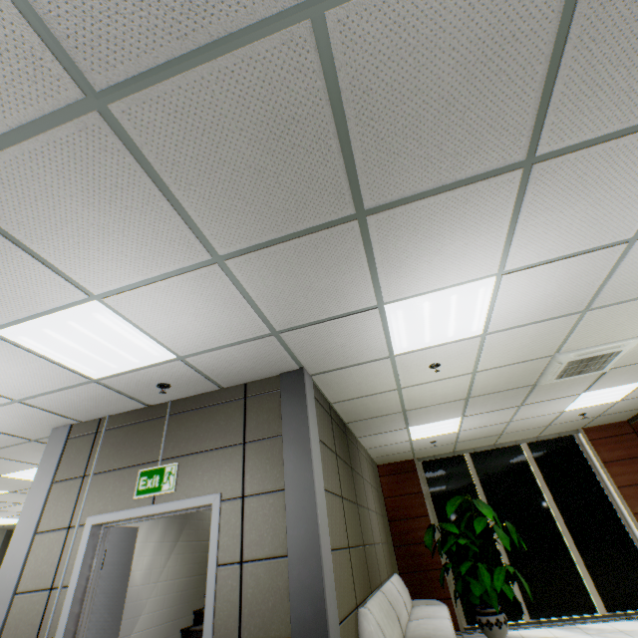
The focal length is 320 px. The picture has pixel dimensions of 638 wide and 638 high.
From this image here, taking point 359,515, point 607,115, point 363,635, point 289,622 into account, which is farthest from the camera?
point 359,515

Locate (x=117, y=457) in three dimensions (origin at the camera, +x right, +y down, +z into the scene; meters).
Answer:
(-2.32, 1.59, 3.67)

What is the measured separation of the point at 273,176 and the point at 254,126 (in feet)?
0.88

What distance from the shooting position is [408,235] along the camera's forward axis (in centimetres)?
220

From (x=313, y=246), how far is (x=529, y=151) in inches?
54.0

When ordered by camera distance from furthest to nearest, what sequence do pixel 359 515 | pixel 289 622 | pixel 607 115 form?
pixel 359 515 → pixel 289 622 → pixel 607 115

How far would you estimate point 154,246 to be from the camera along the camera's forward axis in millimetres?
2037

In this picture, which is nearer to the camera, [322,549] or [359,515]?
[322,549]

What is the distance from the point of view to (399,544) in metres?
7.48

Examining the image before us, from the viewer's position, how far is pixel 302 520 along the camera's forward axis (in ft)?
9.05

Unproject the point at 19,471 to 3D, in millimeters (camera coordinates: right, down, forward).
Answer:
(-5165, 2621, 5500)

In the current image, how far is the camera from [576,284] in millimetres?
2891

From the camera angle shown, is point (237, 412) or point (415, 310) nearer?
point (415, 310)

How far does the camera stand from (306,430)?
319cm

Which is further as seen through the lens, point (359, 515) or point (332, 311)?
point (359, 515)

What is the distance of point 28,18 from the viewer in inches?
46.2

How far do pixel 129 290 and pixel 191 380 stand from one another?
58.9 inches

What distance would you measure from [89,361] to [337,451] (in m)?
3.05

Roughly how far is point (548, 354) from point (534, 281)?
5.91ft

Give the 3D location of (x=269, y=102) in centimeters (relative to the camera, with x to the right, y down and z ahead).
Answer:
(-23, -99, 146)

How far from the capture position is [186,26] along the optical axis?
4.03 ft

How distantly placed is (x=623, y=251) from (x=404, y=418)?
151 inches

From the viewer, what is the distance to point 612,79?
1.55 m
